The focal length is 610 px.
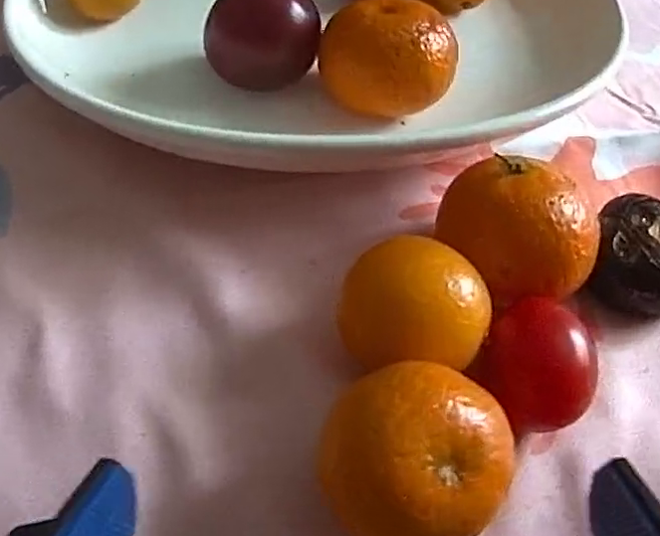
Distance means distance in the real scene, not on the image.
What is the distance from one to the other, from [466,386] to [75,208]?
131mm

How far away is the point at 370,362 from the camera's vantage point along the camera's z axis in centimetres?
13.7

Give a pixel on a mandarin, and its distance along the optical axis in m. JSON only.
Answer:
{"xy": [416, 458], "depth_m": 0.106}

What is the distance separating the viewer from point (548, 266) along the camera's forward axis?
143 millimetres

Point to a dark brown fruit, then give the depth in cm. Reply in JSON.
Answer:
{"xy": [648, 254], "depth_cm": 15.7}

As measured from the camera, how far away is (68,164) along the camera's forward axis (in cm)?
19.1

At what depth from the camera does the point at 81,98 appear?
158mm

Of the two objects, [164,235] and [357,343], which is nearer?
[357,343]

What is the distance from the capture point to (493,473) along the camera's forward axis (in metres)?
0.11

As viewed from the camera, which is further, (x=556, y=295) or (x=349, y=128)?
(x=349, y=128)

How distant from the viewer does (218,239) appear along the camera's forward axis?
0.575 ft

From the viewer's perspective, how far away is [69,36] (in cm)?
21.4

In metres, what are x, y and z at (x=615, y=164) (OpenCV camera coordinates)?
(0.103, -0.039, 0.203)

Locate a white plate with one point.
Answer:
(559, 82)

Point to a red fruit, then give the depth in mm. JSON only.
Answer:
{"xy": [546, 364], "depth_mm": 132}

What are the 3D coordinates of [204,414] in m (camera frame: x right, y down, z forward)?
(-0.031, 0.035, 0.144)

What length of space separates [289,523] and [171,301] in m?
0.07

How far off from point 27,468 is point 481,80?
0.20 meters

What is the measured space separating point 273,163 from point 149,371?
0.06m

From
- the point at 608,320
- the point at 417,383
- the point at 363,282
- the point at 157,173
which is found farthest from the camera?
the point at 157,173

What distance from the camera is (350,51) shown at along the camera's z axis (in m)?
0.18
